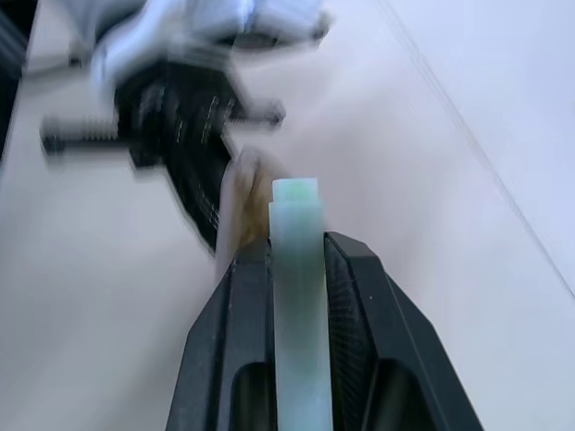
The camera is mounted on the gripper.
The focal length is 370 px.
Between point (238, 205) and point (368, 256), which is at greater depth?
point (238, 205)
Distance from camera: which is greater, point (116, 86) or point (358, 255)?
point (116, 86)
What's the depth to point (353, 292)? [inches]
2.7 in
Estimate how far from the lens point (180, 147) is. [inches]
6.2 in
